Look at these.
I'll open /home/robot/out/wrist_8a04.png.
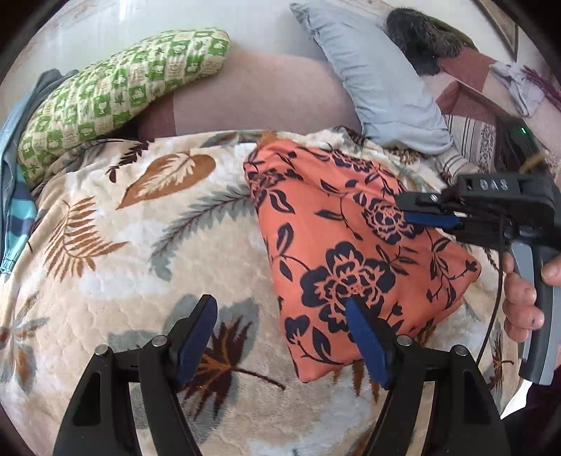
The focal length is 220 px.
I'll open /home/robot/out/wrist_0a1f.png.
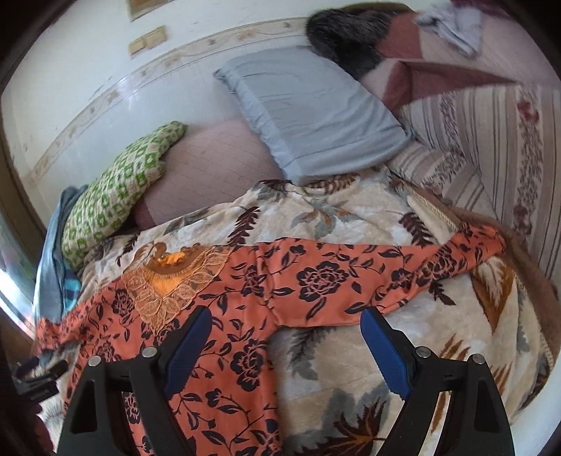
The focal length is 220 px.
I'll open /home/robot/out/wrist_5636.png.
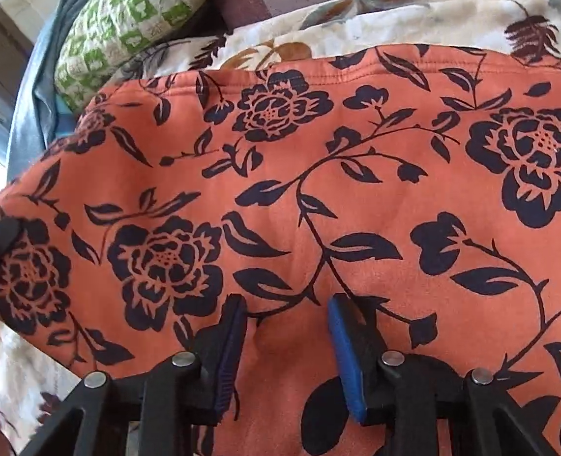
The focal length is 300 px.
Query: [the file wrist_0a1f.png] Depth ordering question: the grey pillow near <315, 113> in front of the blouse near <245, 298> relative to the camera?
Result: No.
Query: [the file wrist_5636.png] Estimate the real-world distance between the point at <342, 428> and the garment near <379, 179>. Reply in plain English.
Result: Between the point at <342, 428> and the garment near <379, 179>, the distance is 10.6 centimeters.
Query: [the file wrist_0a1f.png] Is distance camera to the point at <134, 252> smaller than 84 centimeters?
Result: Yes.
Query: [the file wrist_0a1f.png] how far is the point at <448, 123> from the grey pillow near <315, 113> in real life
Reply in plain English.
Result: The distance separating the grey pillow near <315, 113> and the point at <448, 123> is roughly 34.6 centimeters.
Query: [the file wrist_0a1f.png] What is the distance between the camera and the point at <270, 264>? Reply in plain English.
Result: The camera is separated from the point at <270, 264> by 33.3 centimeters.
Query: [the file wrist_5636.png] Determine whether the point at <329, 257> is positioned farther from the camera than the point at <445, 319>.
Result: Yes.
